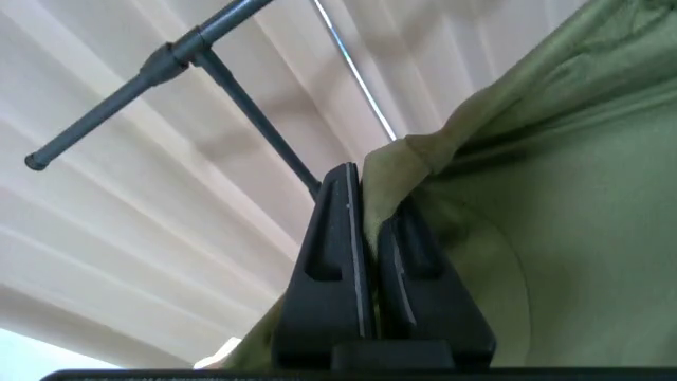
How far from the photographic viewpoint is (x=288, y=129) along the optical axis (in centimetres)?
67.3

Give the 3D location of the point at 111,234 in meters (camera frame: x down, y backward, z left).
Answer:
(0.111, -0.803, 0.531)

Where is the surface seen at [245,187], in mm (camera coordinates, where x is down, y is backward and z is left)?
(-1, -764, 199)

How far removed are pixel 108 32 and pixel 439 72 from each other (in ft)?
1.807

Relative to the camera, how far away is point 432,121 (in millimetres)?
713

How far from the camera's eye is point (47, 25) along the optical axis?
1.625 feet

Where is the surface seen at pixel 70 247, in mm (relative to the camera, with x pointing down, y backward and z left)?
(143, -812, 637)

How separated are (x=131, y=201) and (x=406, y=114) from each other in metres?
0.620

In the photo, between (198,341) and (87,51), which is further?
(198,341)

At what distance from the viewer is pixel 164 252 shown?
87.3 centimetres

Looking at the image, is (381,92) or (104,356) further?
(104,356)

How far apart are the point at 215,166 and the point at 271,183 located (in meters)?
0.124

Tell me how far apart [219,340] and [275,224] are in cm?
67.8

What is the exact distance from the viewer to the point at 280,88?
61.2 centimetres

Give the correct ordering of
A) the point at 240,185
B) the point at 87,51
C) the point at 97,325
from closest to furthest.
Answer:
the point at 87,51 → the point at 240,185 → the point at 97,325

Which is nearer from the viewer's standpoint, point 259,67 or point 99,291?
point 259,67

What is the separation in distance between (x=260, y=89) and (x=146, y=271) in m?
0.631

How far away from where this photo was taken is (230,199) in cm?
78.2

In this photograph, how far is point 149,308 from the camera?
1041 millimetres

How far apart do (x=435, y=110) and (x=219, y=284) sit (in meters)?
0.769

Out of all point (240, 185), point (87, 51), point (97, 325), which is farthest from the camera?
point (97, 325)

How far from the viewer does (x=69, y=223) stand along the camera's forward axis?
76.4cm

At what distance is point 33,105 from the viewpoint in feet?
1.892
